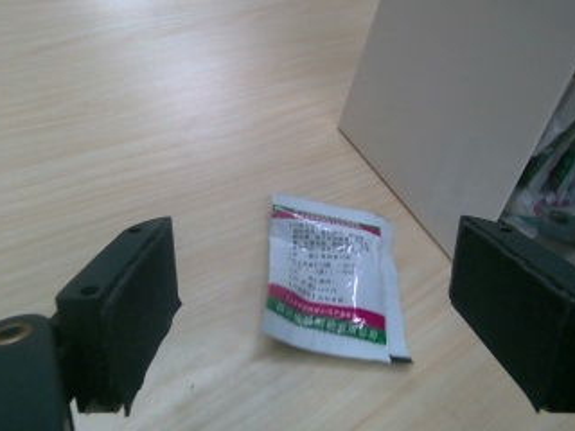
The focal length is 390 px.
1. The packet seen at 331,273 — depth? I need it in inches.
7.3 inches
2. Find the depth of point 385,243. I need it in inches.
8.2 inches
3. What is the distance between point 299,236 and the packet seen at 331,273, measured point to point? I need it in inches.
1.0 inches
